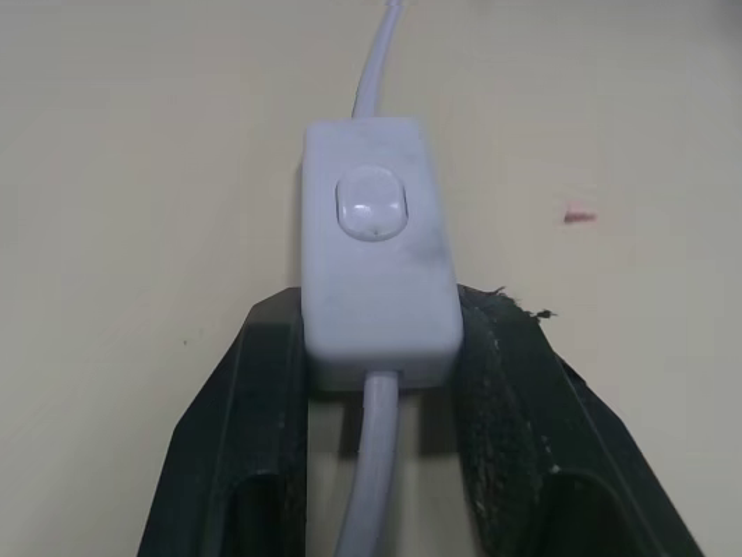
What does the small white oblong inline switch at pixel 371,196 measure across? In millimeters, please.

Looks like 11 millimetres.

